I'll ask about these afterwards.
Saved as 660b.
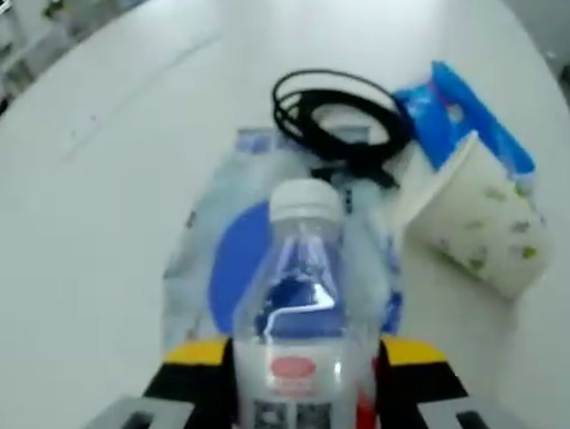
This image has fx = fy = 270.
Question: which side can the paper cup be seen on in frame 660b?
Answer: right

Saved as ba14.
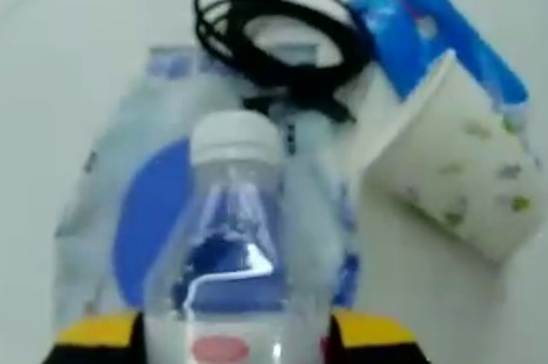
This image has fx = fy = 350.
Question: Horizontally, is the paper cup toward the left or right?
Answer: right

